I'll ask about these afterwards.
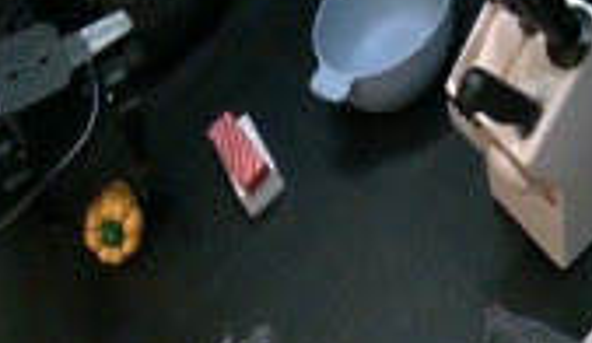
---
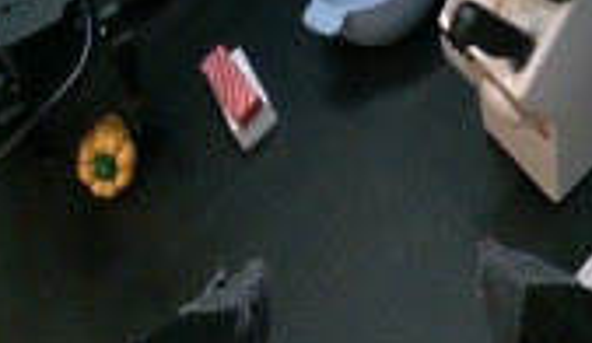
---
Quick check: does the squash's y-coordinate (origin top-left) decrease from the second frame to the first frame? No.
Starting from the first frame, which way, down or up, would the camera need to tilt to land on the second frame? Down.
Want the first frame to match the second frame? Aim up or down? Down.
